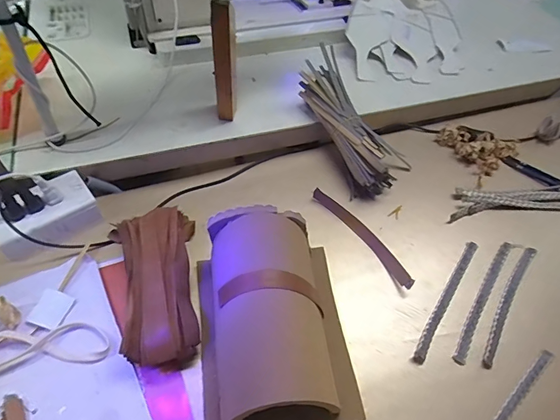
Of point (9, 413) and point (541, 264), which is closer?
point (9, 413)

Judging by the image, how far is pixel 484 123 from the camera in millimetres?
707

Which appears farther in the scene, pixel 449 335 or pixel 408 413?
pixel 449 335

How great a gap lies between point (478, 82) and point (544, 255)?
39.1 centimetres

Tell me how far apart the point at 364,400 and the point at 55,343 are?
340 millimetres

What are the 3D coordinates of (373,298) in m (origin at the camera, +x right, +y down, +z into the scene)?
(0.116, 0.110, 0.488)

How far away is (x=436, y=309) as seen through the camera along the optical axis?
479 mm

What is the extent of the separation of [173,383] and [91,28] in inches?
27.65

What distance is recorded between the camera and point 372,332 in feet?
1.51

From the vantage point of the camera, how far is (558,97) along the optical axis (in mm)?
751

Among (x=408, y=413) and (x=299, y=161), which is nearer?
(x=408, y=413)

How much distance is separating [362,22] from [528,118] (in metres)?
0.36

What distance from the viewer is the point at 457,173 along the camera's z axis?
62.2cm

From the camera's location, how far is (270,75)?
0.67 m

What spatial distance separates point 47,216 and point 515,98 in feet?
2.65

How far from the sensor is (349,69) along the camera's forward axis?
724 millimetres

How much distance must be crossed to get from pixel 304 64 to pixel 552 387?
1.718ft

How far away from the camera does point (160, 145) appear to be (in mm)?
596

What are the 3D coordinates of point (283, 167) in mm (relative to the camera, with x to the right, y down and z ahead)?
(6, -65, 599)

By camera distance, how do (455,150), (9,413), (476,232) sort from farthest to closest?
(455,150)
(476,232)
(9,413)

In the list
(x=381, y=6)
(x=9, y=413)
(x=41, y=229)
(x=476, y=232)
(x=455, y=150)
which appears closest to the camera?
(x=9, y=413)

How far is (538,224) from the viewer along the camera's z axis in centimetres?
56.5

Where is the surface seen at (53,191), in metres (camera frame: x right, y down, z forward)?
(-0.289, -0.023, 0.500)
